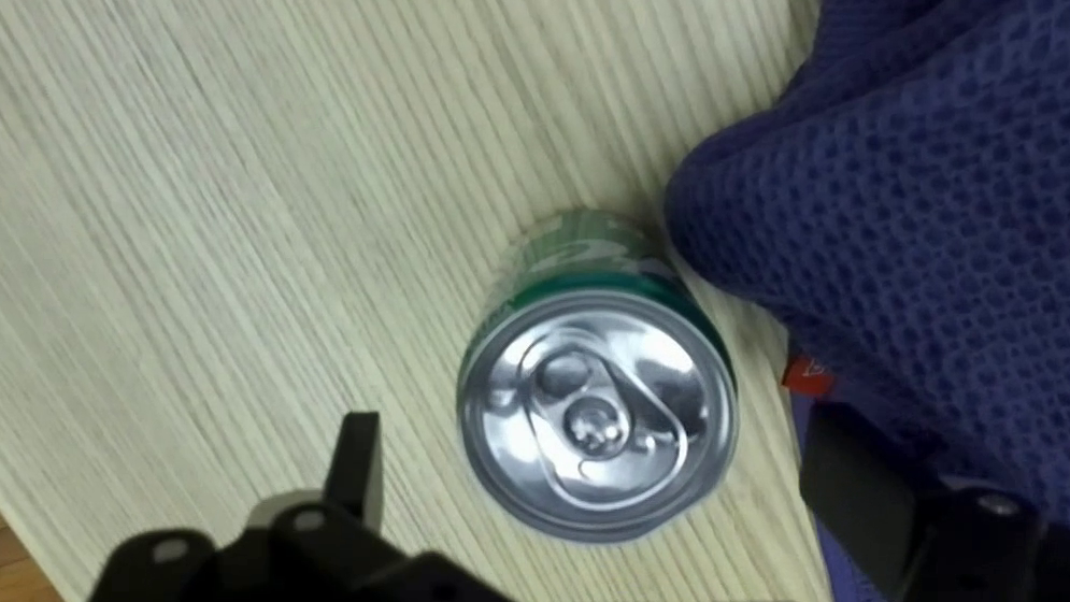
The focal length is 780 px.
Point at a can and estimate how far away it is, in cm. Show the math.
Position in the image: (598, 425)
Edge pixels: (469, 459), (701, 308)
Apparent size = sqrt((701 - 469)^2 + (459 - 308)^2) = 277 px
Real size: about 5.4 cm
Depth = focal length * real size / apparent size = 780 * 5.4 / 277 = 15.2 cm
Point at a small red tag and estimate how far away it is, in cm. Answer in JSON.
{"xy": [809, 378], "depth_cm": 23.0}
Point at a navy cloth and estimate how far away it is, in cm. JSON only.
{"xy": [899, 210], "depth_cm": 16.8}
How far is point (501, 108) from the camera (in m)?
0.236
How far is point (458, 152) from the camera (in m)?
0.242
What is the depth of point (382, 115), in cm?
24.1
